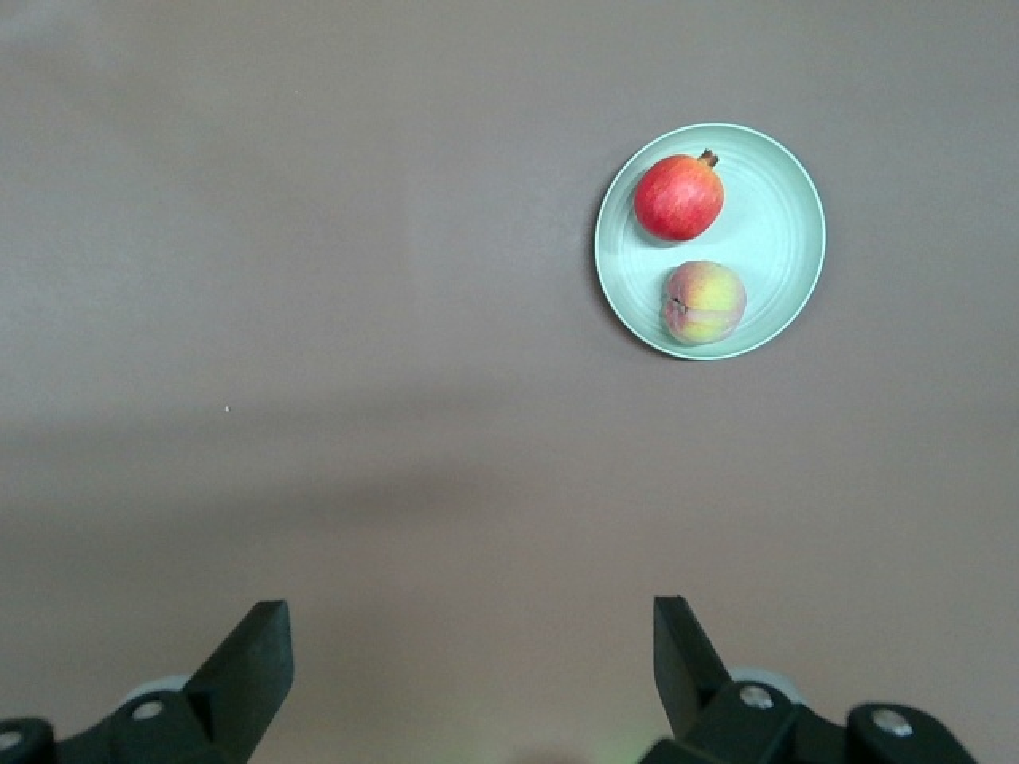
(1) Check whether the width of the peach-like fruit at [706, 295] is under 6 in.
Options: No | Yes
Solution: Yes
(2) What would you say the width of the green plate is?
Options: 8.9 in | 5.7 in
Solution: 8.9 in
(3) What's the camera depth reading for the red fruit at [680, 194]?
Options: 21.4 in | 37.6 in | 65.9 in
Solution: 21.4 in
(4) How far away from the viewer does the green plate sit?
Options: 35.0 in | 16.7 in | 24.2 in | 50.6 in
Solution: 24.2 in
(5) Do you know how wide the red fruit at [680, 194] is?
Options: 3.1 in | 6.6 in
Solution: 3.1 in
(6) I'd like the distance from the camera to the peach-like fruit at [706, 295].
Options: 22.0 in | 14.7 in
Solution: 22.0 in
